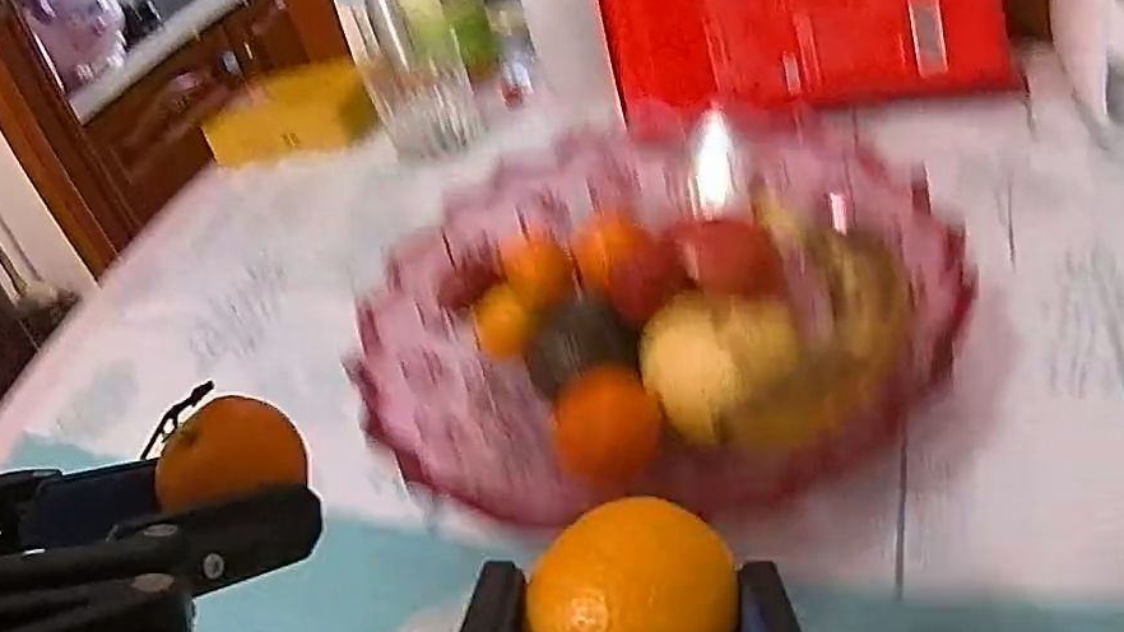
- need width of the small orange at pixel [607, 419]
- roughly 4.3 centimetres
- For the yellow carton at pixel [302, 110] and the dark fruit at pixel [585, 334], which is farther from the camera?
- the yellow carton
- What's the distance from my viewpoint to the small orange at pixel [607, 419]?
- roughly 29.6 centimetres
